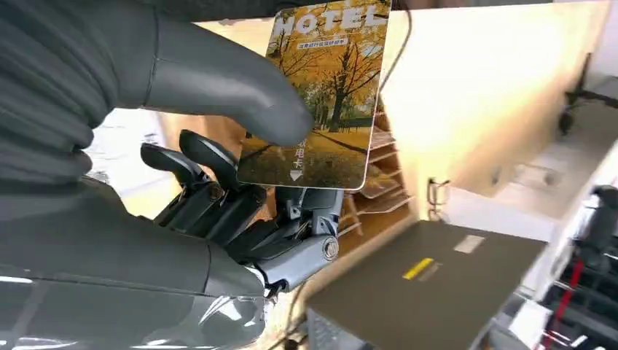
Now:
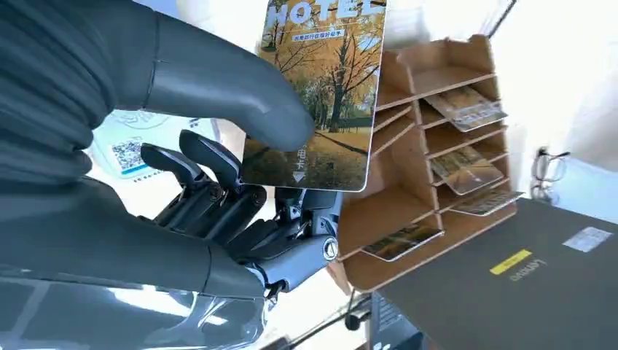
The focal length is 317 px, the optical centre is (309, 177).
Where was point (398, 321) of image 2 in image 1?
[333, 344]
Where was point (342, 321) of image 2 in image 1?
[281, 346]
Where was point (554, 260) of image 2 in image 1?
[449, 263]
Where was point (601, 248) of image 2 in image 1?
[478, 249]
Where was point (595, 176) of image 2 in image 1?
[469, 198]
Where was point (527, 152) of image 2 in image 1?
[420, 180]
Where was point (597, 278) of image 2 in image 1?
[477, 269]
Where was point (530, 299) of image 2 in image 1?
[434, 292]
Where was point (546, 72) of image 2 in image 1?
[424, 118]
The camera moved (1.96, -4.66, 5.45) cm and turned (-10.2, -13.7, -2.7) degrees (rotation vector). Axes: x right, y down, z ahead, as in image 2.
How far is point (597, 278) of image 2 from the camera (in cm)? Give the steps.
Match in image 1: (477, 269)
Lens distortion: small
With the camera's turn undone = (477, 269) rotated by (10.2, 13.7, 2.7) degrees = (576, 231)
Disparity in y = 231 - 278 = -47 px
Pixels from centre = 231 - 177 = 54 px
Depth = (focal length × move down - pixels from centre × move ahead) / disparity = (317 × (-4.66) - 54 × 5.45) / (-47) = (-1477.22 - 294.3) / (-47) = -1771.52 / (-47) = 37.7 cm
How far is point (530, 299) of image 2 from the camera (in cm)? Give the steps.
Match in image 1: (434, 292)
Lens distortion: small
With the camera's turn undone = (434, 292) rotated by (10.2, 13.7, 2.7) degrees = (518, 250)
Disparity in y = 250 - 299 = -49 px
Pixels from centre = 250 - 177 = 73 px
Depth = (focal length × move down - pixels from centre × move ahead) / disparity = (317 × (-4.66) - 73 × 5.45) / (-49) = (-1477.22 - 397.85) / (-49) = -1875.07 / (-49) = 38.3 cm
